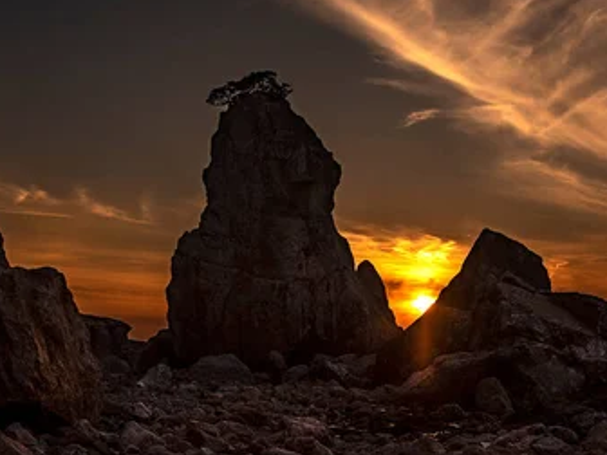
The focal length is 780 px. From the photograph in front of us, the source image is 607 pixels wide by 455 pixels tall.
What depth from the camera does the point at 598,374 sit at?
1905 centimetres

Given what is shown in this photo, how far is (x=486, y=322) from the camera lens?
21290 millimetres

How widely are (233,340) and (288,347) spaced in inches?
91.5

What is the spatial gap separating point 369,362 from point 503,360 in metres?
10.1

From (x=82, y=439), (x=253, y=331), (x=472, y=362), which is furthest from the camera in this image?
(x=253, y=331)

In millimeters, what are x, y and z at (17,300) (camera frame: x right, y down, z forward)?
(-4717, 1202, 12643)

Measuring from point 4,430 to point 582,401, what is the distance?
12661 millimetres

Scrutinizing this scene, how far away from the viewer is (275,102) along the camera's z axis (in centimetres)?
3755

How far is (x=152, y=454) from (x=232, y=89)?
29.5 metres

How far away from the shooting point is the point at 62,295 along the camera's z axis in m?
14.1

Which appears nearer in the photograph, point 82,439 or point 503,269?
point 82,439

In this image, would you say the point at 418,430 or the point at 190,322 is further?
the point at 190,322

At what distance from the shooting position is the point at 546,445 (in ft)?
44.8

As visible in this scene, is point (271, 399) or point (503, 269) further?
point (503, 269)

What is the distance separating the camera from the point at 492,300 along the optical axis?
2177cm

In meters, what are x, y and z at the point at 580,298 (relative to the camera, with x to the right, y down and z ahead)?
(7.63, 1.98, 21.77)

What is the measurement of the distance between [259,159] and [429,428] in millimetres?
21551

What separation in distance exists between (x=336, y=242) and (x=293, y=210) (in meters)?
2.55

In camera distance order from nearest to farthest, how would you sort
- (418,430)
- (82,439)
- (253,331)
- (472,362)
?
(82,439) → (418,430) → (472,362) → (253,331)

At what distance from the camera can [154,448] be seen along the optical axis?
35.2 ft

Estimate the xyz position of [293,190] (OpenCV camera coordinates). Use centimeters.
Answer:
(-47, -168, 3591)

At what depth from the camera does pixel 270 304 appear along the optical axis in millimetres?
32809

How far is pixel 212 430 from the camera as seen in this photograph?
12.8 m
